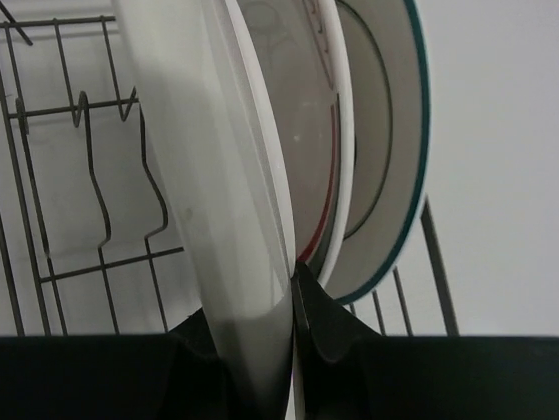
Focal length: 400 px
<question>At what distance from the camera does point (93,100) appear?</question>
<answer>0.290 m.</answer>
<question>How far away from the viewer does point (461,203) sit?</question>
<answer>0.358 m.</answer>
<question>What's the distance from my viewpoint to point (255,22)?</question>
<answer>0.184 m.</answer>
<question>Guess how far point (549,94) is from the lens.</question>
<answer>0.401 m.</answer>
<question>What's the camera depth reading for point (513,10)?</question>
<answer>0.401 m.</answer>
<question>Find the distance between point (501,207) and point (513,10).</question>
<answer>0.208 m.</answer>
